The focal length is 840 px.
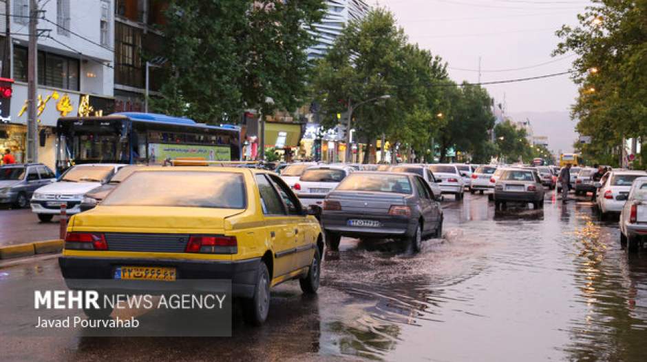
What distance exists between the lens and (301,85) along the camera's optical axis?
4734cm

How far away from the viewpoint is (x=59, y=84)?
138 feet

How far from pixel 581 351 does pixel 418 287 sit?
3964 mm

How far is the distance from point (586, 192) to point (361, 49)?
25.1 m

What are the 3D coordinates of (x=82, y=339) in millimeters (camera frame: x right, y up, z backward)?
(-2076, -1363, -7266)

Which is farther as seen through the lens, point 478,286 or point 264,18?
point 264,18

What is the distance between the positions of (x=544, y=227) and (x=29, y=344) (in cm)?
1833

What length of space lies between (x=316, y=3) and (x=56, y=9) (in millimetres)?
14660

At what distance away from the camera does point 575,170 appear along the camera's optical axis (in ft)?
216

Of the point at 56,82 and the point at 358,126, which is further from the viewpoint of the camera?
the point at 358,126

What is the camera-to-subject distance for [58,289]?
10.2 m

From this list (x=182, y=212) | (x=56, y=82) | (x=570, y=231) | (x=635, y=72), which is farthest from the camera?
(x=56, y=82)

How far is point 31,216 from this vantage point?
25.1m

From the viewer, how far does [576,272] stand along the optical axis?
42.8 ft

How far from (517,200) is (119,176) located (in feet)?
58.1

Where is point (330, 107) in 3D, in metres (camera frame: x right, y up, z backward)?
(0.60, 6.06, -69.50)

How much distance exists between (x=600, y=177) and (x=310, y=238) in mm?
32709

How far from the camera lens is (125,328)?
7.72 metres

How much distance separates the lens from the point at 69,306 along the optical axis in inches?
352

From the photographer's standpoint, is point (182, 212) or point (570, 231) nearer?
point (182, 212)

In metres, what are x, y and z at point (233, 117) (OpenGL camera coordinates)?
(-4.79, 3.38, -45.03)

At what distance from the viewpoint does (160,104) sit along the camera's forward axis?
43.0 metres

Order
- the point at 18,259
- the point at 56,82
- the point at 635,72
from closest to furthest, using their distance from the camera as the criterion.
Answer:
the point at 18,259 → the point at 635,72 → the point at 56,82
